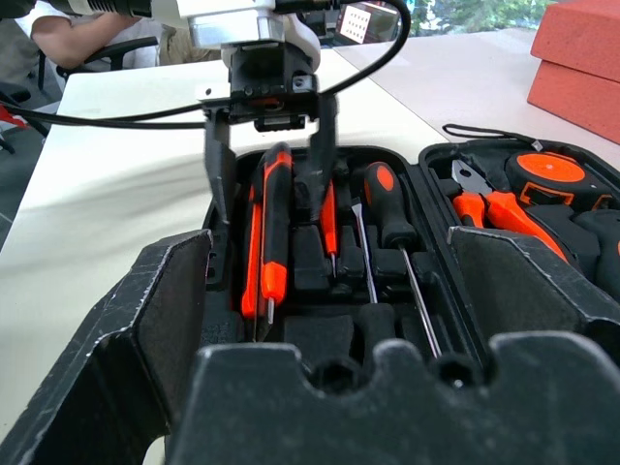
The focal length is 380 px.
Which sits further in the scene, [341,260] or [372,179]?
[372,179]

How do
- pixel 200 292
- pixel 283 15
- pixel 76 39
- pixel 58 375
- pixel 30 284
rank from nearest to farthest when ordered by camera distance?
pixel 58 375 < pixel 200 292 < pixel 283 15 < pixel 30 284 < pixel 76 39

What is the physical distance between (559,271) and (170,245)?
7.2cm

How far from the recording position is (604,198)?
25.4 cm

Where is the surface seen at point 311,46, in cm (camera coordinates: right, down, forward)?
(0.5, -11.6, 24.2)

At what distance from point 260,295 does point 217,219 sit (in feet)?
0.216

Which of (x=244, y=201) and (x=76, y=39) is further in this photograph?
(x=76, y=39)

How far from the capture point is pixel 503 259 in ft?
0.254

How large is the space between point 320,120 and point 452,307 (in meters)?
0.136

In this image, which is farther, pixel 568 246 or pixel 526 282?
pixel 568 246

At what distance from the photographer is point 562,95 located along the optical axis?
0.398 metres

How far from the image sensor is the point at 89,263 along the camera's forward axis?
0.254 meters

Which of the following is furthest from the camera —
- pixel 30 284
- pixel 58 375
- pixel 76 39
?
pixel 76 39

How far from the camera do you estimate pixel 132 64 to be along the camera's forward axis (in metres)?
1.082

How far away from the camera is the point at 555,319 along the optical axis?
0.205ft

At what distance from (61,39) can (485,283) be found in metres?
1.169

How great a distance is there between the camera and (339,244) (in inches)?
9.41

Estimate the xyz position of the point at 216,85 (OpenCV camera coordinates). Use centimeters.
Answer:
(-5.3, -8.8, 23.2)

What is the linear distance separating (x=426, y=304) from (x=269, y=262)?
0.087 meters

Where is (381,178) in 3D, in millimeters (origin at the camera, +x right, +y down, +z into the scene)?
(55, -37, 277)

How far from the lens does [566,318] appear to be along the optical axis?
0.060 metres

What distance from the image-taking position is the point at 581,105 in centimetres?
38.3

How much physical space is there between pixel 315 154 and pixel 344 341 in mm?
115
